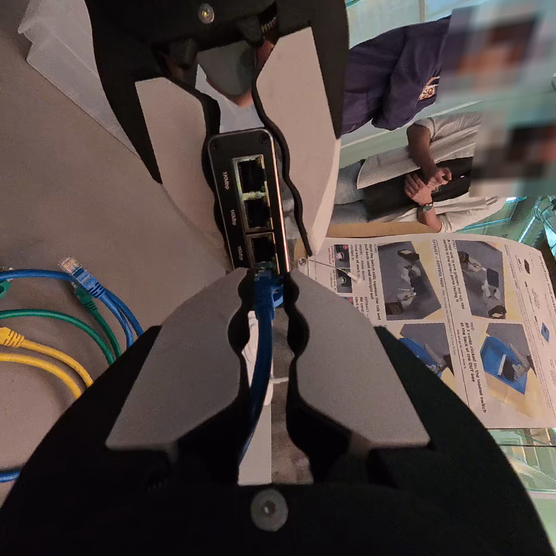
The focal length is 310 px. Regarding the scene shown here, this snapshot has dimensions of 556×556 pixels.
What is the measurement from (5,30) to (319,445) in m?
0.412

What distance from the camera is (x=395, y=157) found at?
1483mm

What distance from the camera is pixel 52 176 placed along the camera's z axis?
0.294 m

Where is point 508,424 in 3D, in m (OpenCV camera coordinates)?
(0.297, 0.191, 0.399)

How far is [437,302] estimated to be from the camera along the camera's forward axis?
0.462m

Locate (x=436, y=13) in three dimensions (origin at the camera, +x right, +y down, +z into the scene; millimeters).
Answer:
(1297, -2141, 2679)

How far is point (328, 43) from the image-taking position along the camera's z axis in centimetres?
12.4

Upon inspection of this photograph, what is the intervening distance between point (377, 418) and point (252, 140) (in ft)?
0.363

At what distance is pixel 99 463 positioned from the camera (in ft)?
0.191

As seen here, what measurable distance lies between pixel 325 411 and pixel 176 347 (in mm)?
44

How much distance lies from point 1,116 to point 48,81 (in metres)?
0.071

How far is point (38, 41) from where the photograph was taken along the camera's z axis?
0.896 ft

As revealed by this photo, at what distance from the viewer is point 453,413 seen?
69 mm

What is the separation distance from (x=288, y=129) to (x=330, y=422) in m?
0.116

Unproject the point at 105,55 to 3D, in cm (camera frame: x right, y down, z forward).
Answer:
(-6.8, -8.8, 12.8)

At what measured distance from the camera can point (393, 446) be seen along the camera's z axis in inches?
2.46

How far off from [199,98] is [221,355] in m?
0.108

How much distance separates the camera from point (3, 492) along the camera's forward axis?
21.5cm

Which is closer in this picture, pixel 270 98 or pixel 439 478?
pixel 439 478
